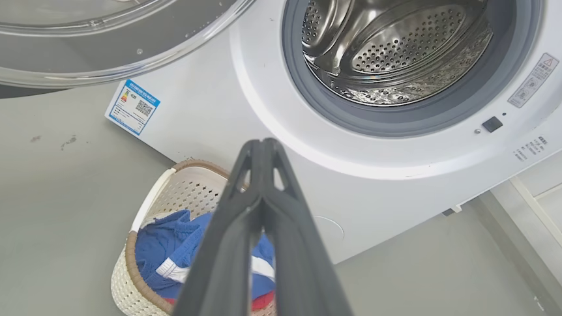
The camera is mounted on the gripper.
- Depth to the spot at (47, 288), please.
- 44.4 cm
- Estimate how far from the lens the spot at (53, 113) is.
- 58.2 cm
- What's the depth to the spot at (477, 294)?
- 118.5 cm
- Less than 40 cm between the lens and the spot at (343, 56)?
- nope
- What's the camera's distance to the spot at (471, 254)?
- 134.4 cm
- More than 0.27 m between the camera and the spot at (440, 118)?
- yep
